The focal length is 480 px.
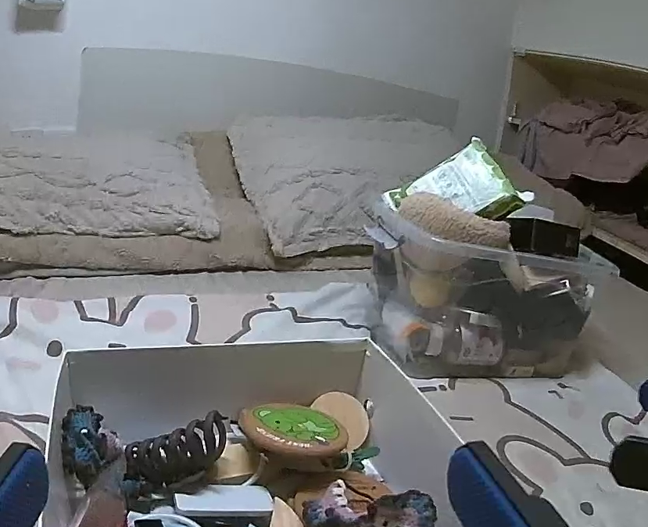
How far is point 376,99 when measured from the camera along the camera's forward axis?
1.419 m

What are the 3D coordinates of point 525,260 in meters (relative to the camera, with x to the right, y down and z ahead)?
(0.271, -0.008, 0.604)

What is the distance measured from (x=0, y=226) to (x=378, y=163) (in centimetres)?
83.4

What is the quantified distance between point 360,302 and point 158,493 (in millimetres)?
533

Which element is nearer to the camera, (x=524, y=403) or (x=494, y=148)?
(x=524, y=403)

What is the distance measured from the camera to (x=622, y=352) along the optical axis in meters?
0.824

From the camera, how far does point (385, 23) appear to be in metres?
1.343

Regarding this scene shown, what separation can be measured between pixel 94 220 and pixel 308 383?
0.532 m

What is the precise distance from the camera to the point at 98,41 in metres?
1.022

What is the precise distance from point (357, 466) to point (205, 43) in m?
1.105

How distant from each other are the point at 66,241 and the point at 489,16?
1541 millimetres

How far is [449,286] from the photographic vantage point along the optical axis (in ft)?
2.145

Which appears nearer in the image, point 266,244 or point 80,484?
point 80,484

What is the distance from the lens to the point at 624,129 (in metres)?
1.262

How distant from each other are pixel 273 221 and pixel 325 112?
0.544 metres

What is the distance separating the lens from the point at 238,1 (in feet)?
3.741

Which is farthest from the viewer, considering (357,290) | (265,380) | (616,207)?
(616,207)

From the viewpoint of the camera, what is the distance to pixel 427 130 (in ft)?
4.485

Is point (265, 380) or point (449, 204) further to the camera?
point (449, 204)

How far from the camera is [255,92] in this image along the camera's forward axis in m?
1.248

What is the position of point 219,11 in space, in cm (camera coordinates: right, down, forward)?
(-24.9, -67.5, 112.9)

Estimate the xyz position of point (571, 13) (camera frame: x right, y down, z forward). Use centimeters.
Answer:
(86.5, -84.5, 130.7)

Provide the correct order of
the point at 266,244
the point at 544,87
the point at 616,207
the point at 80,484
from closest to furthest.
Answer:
1. the point at 80,484
2. the point at 266,244
3. the point at 616,207
4. the point at 544,87
